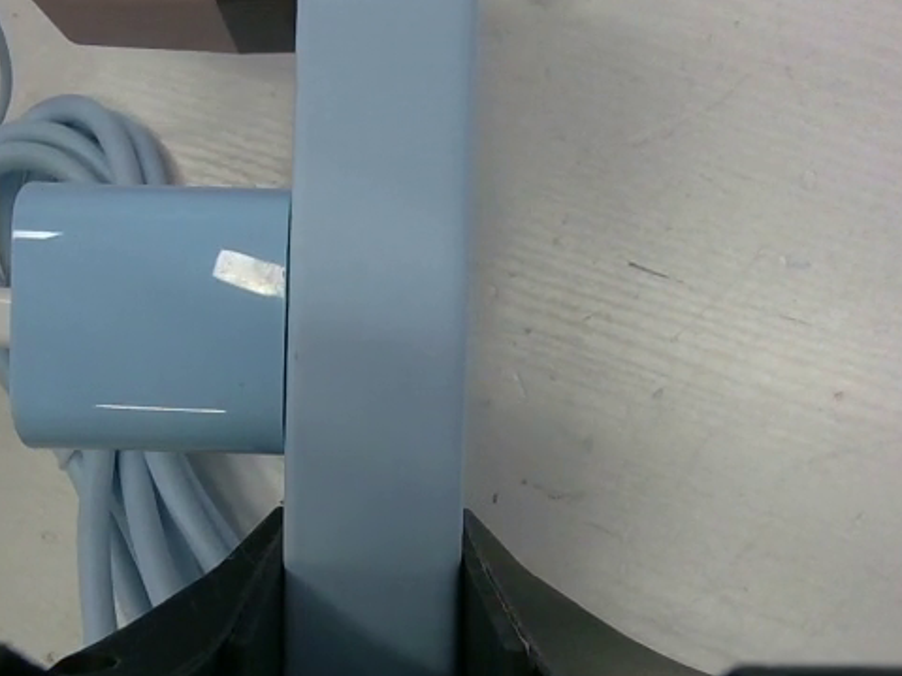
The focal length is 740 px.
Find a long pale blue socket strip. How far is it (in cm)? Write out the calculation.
Position in the image: (386, 40)
Edges: (287, 377), (464, 382)
Size in the image = sqrt((464 - 287)^2 + (382 - 377)^2) = 177 px
Actual size ≈ 2.6 cm
Depth = focal length * actual size / size in the image = 740 * 2.6 / 177 = 10.9 cm
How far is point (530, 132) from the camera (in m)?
0.181
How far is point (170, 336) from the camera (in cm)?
11.0
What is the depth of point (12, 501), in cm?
21.5
